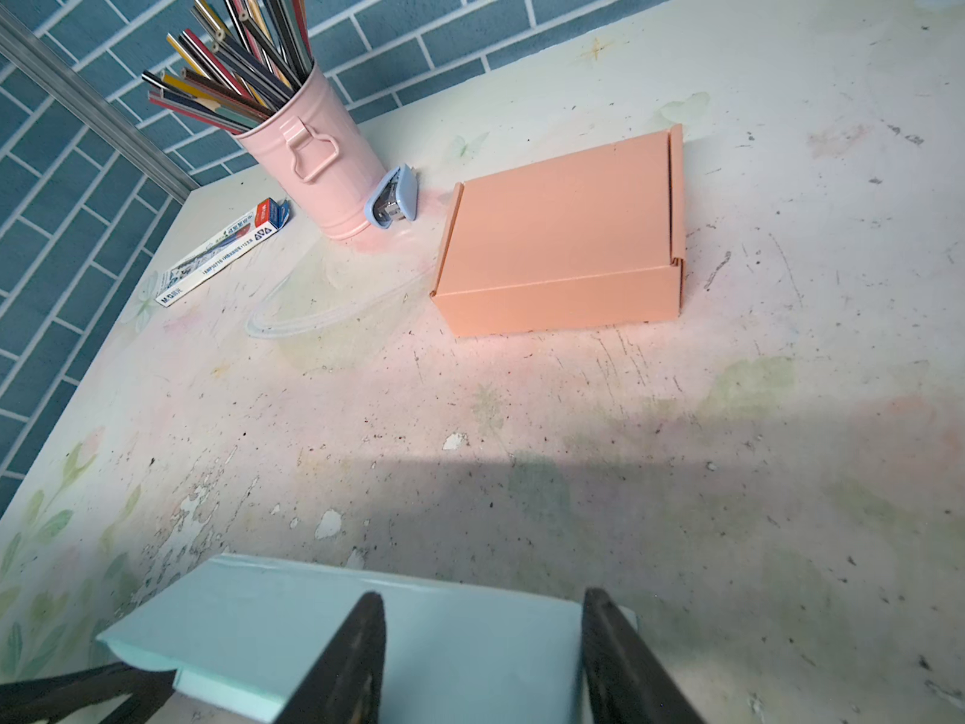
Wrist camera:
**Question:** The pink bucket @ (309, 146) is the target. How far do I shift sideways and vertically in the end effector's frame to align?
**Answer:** 14.0 centimeters to the left, 9.6 centimeters up

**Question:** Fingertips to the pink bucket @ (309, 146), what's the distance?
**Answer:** 37.5 centimeters

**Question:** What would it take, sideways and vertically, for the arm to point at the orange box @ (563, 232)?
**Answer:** 5.4 centimeters to the right, 5.0 centimeters up

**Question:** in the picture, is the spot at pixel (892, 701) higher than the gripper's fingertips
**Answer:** no

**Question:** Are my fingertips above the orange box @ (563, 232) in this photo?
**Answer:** no

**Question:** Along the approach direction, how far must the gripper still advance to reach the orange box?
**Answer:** 19.7 centimeters

